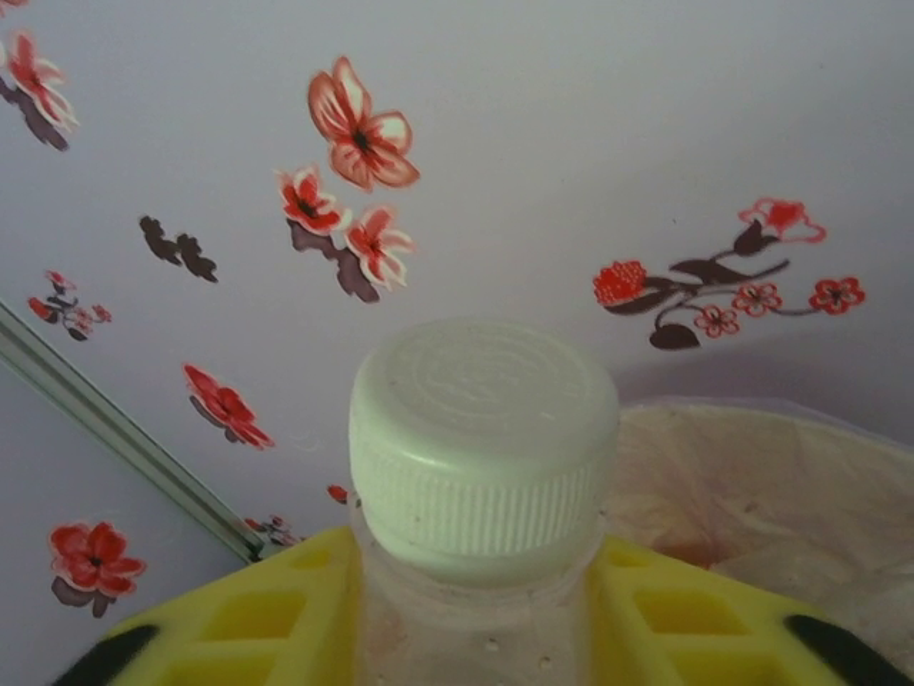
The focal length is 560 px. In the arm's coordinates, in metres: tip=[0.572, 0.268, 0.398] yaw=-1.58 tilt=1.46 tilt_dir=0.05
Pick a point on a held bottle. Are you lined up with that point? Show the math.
Held bottle: pixel (479, 629)
Going straight down, the gripper lands at: (471, 562)
Error right in the image: about 0.004 m
Error up in the image: about -0.016 m
Image right, in the arm's axes = (cos(yaw), sin(yaw)) = (cos(-1.58), sin(-1.58)) = (-0.009, -1.000)
Image up, in the arm's axes = (-sin(yaw), cos(yaw)) = (1.000, -0.009)
Move = error right * image right + error up * image up = 0.004 * (-0.009, -1.000) + (-0.016) * (1.000, -0.009) = (-0.016, -0.004) m
Target = tip + move = (0.572, 0.268) + (-0.016, -0.004) = (0.556, 0.264) m
Length of the move = sqrt((-0.016)^2 + (-0.004)^2) = 0.016 m
Lined up (within 0.02 m)? 0.016 < 0.02, so yes
